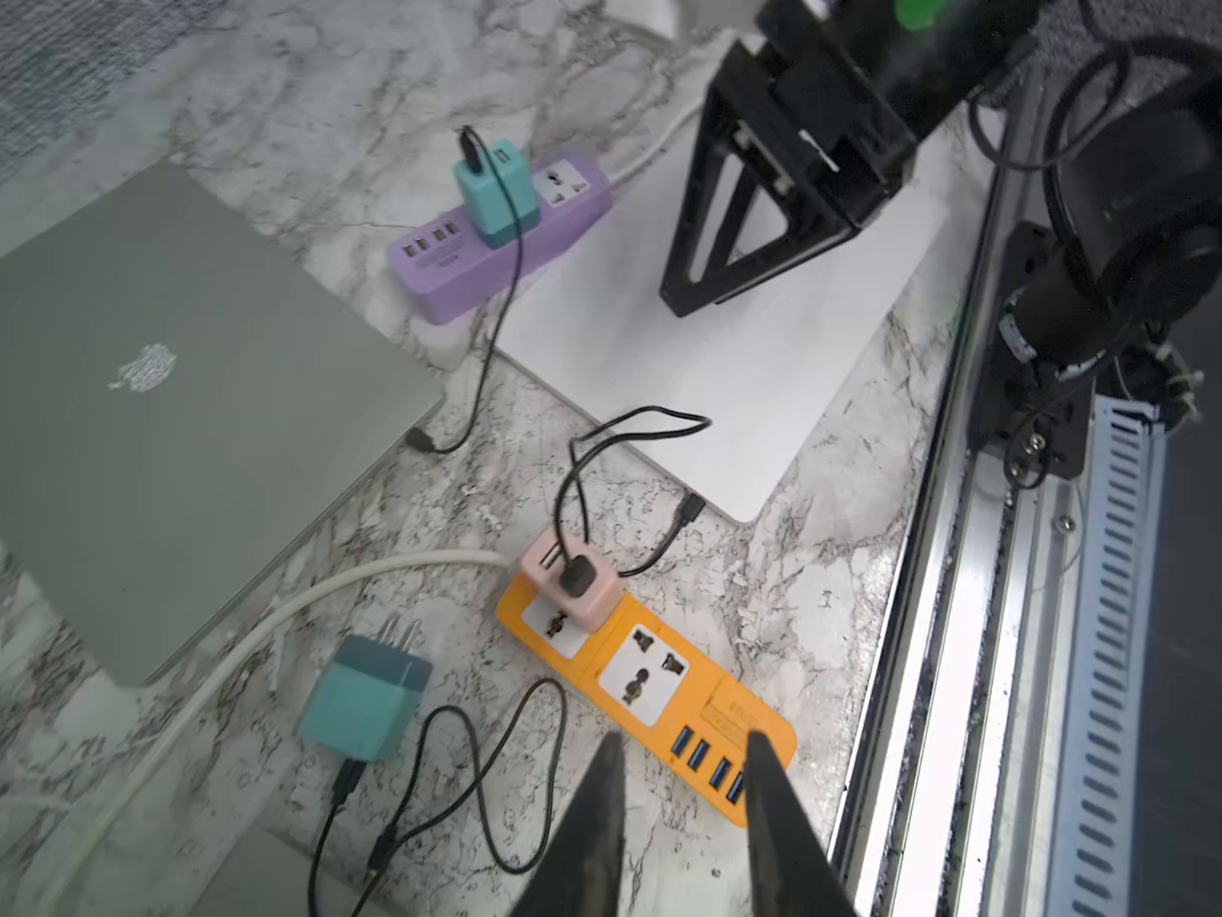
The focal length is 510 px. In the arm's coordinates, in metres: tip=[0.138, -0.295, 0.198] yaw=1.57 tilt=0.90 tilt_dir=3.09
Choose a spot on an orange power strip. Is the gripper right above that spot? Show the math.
Orange power strip: at (637, 675)
Where the gripper would land: (653, 733)
Offset right in the image ≈ -0.008 m
Offset up in the image ≈ 0.023 m
Image right, in the arm's axes = (cos(yaw), sin(yaw)) = (cos(1.57), sin(1.57)) = (0.001, 1.000)
Image up, in the arm's axes = (-sin(yaw), cos(yaw)) = (-1.000, 0.001)
Move = offset right × image right + offset up × image up = -0.008 × (0.001, 1.000) + 0.023 × (-1.000, 0.001) = (-0.023, -0.008) m
Target = tip + move = (0.138, -0.295) + (-0.023, -0.008) = (0.115, -0.303) m
Length of the move = √((-0.023)² + (-0.008)²) = 0.024 m
Lined up (within 0.02 m)? 0.024 ≥ 0.02, so no
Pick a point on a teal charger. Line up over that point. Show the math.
Teal charger: at (496, 195)
Where the gripper would land: (653, 733)
Offset right in the image ≈ -0.100 m
Offset up in the image ≈ 0.281 m
Image right, in the arm's axes = (cos(yaw), sin(yaw)) = (cos(1.57), sin(1.57)) = (0.001, 1.000)
Image up, in the arm's axes = (-sin(yaw), cos(yaw)) = (-1.000, 0.001)
Move = offset right × image right + offset up × image up = -0.100 × (0.001, 1.000) + 0.281 × (-1.000, 0.001) = (-0.281, -0.100) m
Target = tip + move = (0.138, -0.295) + (-0.281, -0.100) = (-0.143, -0.395) m
Length of the move = √((-0.281)² + (-0.100)²) = 0.298 m
Lined up before the move (within 0.02 m)? 0.298 ≥ 0.02, so no
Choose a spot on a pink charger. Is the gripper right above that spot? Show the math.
Pink charger: at (598, 603)
Where the gripper would land: (653, 733)
Offset right in the image ≈ -0.025 m
Offset up in the image ≈ 0.048 m
Image right, in the arm's axes = (cos(yaw), sin(yaw)) = (cos(1.57), sin(1.57)) = (0.001, 1.000)
Image up, in the arm's axes = (-sin(yaw), cos(yaw)) = (-1.000, 0.001)
Move = offset right × image right + offset up × image up = -0.025 × (0.001, 1.000) + 0.048 × (-1.000, 0.001) = (-0.048, -0.025) m
Target = tip + move = (0.138, -0.295) + (-0.048, -0.025) = (0.090, -0.320) m
Length of the move = √((-0.048)² + (-0.025)²) = 0.054 m
Lined up (within 0.02 m)? 0.054 ≥ 0.02, so no
